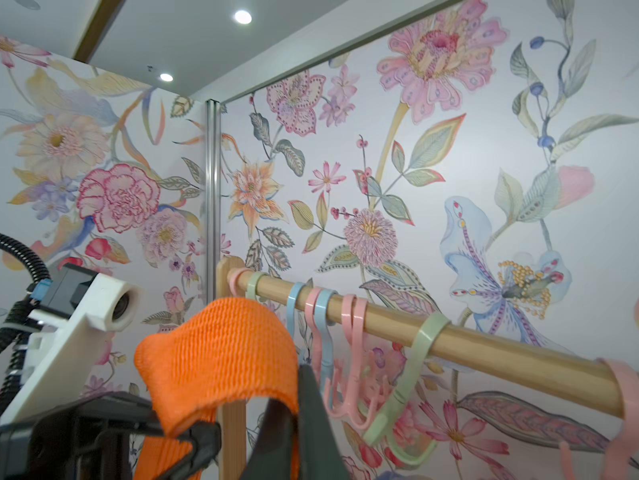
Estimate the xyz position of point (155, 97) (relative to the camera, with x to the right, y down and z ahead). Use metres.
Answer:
(-0.405, -0.328, 0.611)

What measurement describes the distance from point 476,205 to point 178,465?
0.410 m

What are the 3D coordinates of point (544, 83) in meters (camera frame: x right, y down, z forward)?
(0.264, -0.173, 0.339)

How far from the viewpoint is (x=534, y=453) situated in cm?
37.4

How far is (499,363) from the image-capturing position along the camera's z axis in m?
0.218

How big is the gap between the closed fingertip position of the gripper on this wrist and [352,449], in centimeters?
54.5

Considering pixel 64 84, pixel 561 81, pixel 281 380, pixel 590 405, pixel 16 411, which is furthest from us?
pixel 64 84

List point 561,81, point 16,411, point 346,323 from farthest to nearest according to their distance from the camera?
point 561,81 → point 346,323 → point 16,411

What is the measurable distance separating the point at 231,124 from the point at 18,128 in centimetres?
42.2

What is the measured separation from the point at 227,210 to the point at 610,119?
698 millimetres

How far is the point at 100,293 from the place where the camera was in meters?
0.155

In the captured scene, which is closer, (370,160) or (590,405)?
(590,405)

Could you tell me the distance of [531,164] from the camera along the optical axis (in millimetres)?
351

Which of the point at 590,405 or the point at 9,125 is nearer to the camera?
the point at 590,405

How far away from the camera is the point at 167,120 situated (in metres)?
0.638

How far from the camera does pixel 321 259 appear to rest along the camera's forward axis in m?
0.546

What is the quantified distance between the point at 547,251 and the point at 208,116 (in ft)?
2.500

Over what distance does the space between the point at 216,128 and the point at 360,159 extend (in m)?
0.456

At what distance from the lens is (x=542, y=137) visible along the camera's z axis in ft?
1.127

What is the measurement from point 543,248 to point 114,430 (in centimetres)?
44.2

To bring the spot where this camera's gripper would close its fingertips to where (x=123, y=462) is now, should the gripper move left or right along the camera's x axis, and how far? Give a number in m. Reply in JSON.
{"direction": "left", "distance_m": 0.099}

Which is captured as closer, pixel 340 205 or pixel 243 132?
pixel 340 205

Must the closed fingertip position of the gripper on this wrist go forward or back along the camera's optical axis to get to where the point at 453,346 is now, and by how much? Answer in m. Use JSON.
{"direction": "forward", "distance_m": 0.136}

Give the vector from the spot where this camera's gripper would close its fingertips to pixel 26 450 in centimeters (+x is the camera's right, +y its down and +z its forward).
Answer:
(-11.9, 3.9, 1.1)

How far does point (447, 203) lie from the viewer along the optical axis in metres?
0.406

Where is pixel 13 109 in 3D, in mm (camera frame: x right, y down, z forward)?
(-558, -222, 425)

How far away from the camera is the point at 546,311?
35.4 cm
